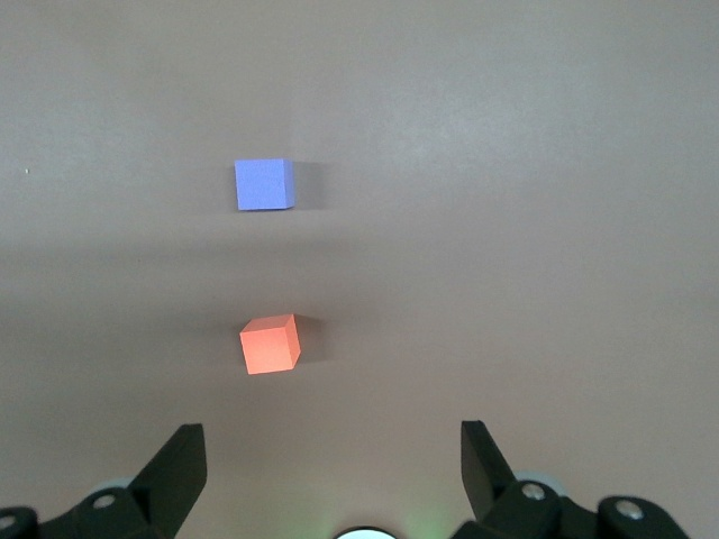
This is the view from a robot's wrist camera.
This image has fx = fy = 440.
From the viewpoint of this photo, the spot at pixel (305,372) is 64.3 cm away.
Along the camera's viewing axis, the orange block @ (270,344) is 57.3 cm out.
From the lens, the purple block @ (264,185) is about 52.6 cm away.
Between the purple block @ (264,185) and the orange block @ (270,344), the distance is 20.5 cm.
